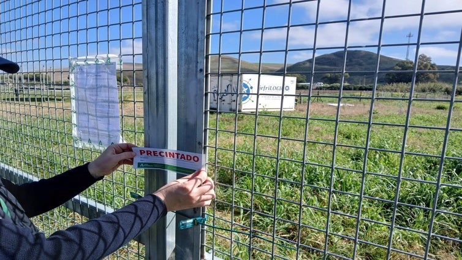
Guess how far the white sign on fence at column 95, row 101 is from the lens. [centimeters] 118.5 cm.
